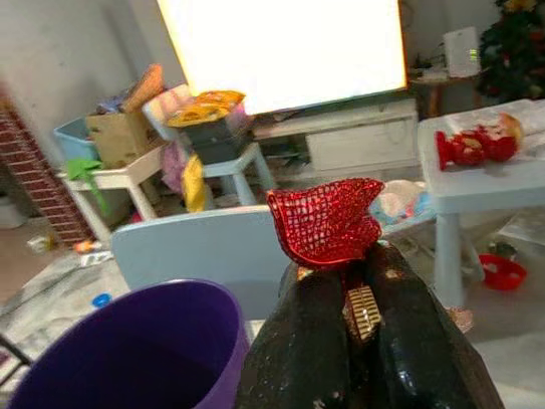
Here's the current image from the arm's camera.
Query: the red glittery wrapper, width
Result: 20 mm
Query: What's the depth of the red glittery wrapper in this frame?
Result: 78 mm
